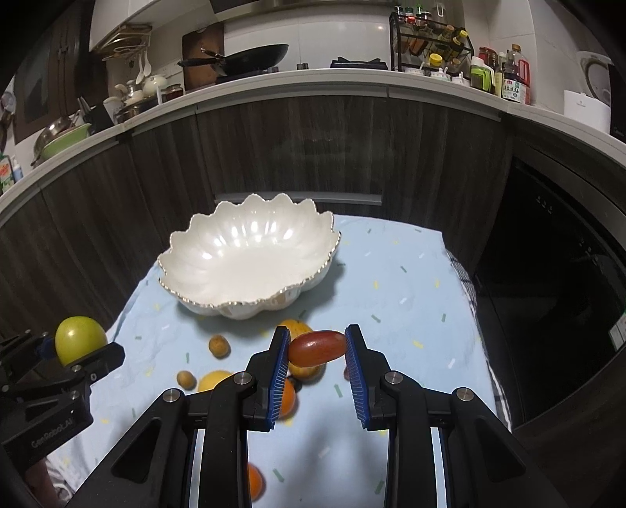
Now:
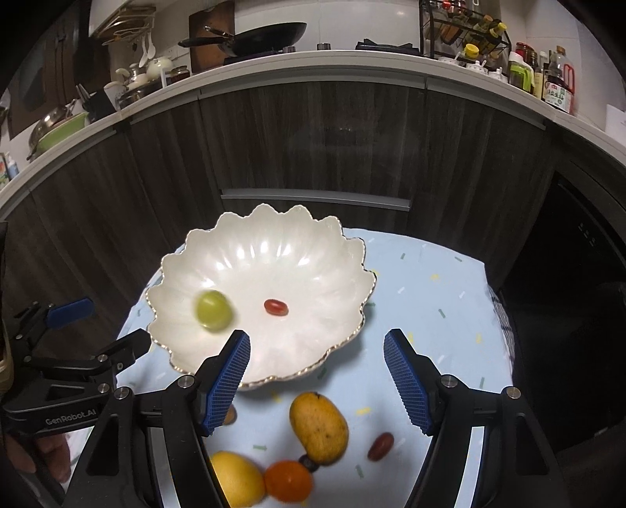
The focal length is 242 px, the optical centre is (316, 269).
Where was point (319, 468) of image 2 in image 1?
[302, 388]
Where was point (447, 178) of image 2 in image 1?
[413, 173]
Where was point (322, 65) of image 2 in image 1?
[300, 83]
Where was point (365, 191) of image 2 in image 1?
[341, 190]
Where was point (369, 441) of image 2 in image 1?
[345, 363]
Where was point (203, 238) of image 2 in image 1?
[204, 221]
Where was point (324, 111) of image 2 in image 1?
[302, 121]
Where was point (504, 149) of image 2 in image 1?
[463, 142]
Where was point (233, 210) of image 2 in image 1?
hidden
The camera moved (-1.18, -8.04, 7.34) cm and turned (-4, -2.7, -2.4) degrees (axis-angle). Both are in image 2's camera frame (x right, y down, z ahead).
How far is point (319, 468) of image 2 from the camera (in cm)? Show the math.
Match in image 1: (302, 388)
Lens distortion: too large to triangulate
Depth by eye ~ 17.3 cm
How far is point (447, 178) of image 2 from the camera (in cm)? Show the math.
Match in image 1: (413, 173)
Lens distortion: too large to triangulate
Depth by eye ~ 52.4 cm
